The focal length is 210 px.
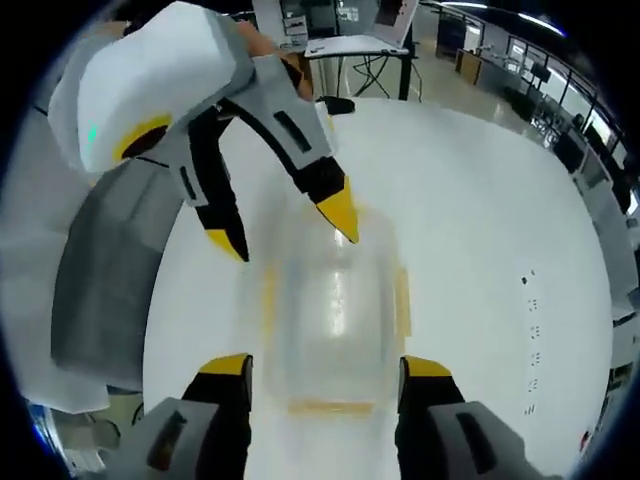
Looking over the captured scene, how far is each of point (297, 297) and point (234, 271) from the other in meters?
0.093

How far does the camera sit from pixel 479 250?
0.238 meters

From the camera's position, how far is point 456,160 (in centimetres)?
31.4

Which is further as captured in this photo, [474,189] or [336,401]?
[474,189]

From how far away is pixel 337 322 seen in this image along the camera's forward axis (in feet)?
0.732

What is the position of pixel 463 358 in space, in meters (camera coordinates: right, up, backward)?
(0.169, -0.123, -0.186)

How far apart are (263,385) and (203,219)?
185 mm

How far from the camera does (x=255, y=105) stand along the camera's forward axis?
0.255 feet

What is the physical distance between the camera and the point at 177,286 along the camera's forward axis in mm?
259

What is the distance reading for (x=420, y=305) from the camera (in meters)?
0.220

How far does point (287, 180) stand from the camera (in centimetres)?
31.8

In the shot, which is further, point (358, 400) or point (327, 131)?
point (358, 400)

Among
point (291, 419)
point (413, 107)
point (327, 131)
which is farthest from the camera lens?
point (413, 107)

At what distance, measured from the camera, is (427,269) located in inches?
9.32

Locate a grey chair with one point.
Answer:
(110, 280)

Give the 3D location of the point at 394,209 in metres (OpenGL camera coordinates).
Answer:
(0.102, 0.063, -0.277)

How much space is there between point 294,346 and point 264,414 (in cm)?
9.4

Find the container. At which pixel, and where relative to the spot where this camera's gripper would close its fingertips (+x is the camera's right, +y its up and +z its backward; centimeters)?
(330, 310), offset (-0.1, -0.7, -10.2)

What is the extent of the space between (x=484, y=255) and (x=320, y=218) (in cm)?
24.2
